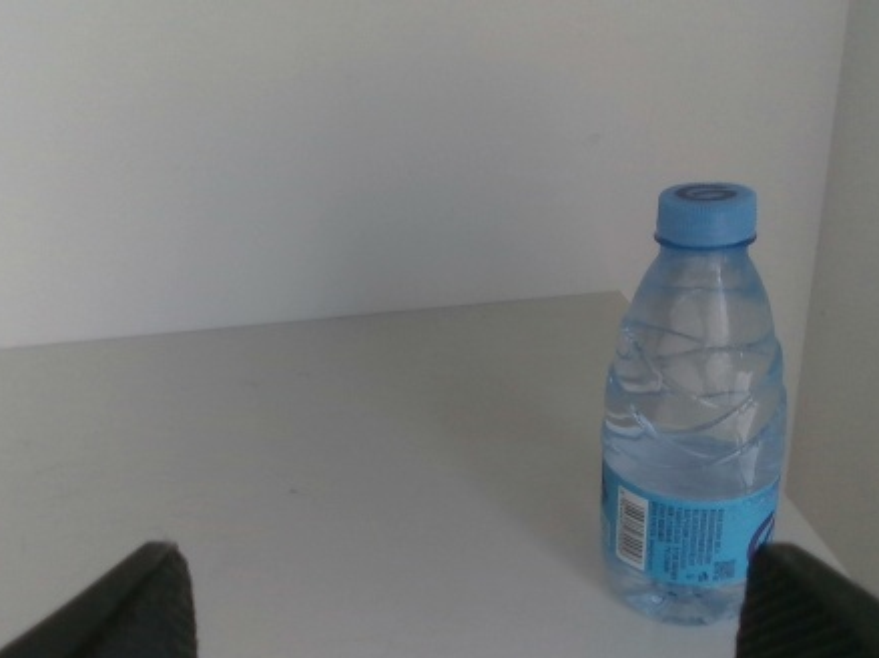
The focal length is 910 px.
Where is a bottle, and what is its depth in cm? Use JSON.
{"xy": [695, 394], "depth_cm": 31.5}
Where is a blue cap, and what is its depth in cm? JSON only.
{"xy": [705, 209], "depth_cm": 29.9}
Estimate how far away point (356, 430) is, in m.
0.499
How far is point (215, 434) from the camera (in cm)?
50.4
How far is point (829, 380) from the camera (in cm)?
66.4
